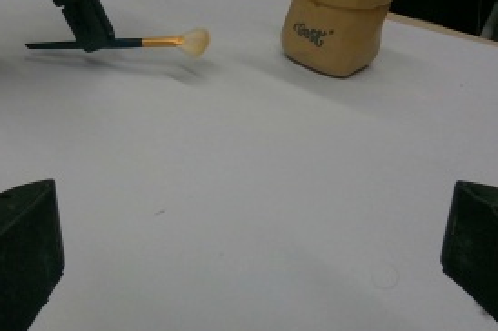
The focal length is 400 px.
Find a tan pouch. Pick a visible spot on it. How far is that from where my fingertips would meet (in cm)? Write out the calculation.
Where the fingertips would meet: at (248, 191), depth: about 11.2 cm
Tan pouch: at (338, 4), depth: about 29.9 cm
Forward = object depth - fingertip depth = 29.9 - 11.2 = 18.7 cm
Right of the fingertips: about 8.3 cm
Down from the fingertips: about -13.1 cm
Straight-line distance = sqrt(forward^2 + right^2 + down^2) = sqrt(18.7^2 + 8.3^2 + (-13.1)^2) = 24.3 cm
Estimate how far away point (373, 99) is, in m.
0.31
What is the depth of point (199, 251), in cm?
19.3
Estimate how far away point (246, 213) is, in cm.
21.4
